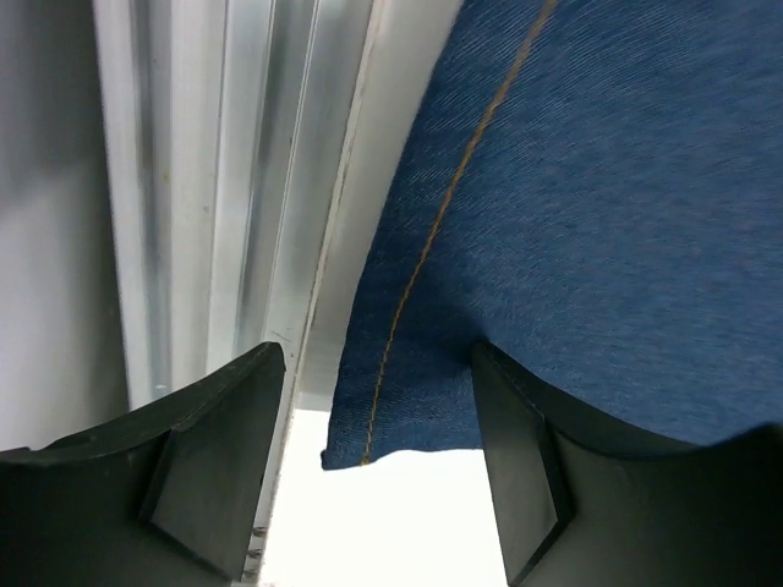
Q1. Along the approach axis only, how far from the fingertips to the denim (metres)?
A1. 0.013 m.

Q2. Would lining up on the denim mean heading right?
A: Yes
B: No
A2. A

